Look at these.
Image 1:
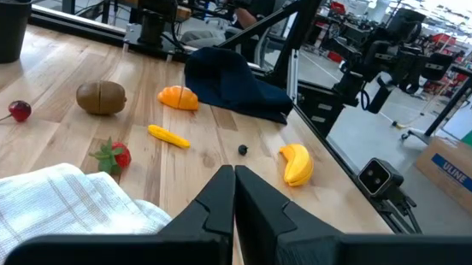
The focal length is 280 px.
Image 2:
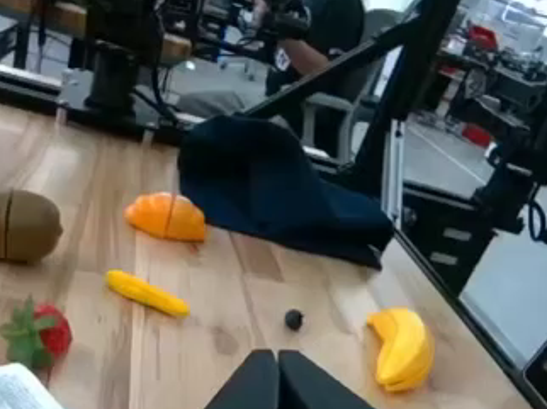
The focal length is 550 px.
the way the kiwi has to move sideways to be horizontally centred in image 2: right.
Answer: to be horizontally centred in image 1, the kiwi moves right.
